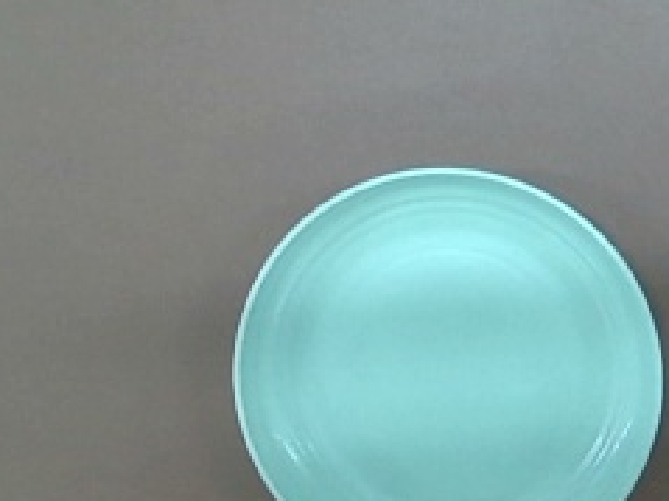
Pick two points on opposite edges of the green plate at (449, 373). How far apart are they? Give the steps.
True span ≈ 19.7 cm
Edges: (256, 281), (639, 472)
Apparent span = sqrt((639 - 256)^2 + (472 - 281)^2) = 428 px
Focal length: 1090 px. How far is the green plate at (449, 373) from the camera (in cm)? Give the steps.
Distance from the camera = focal length * true span / apparent span = 1090 * 19.7 / 428 = 50.2 cm
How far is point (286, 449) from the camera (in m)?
0.519
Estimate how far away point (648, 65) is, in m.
0.492
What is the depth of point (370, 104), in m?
0.504
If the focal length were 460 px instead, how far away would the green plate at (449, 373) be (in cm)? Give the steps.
Distance from the camera = focal length * true span / apparent span = 460 * 19.7 / 428 = 21.2 cm
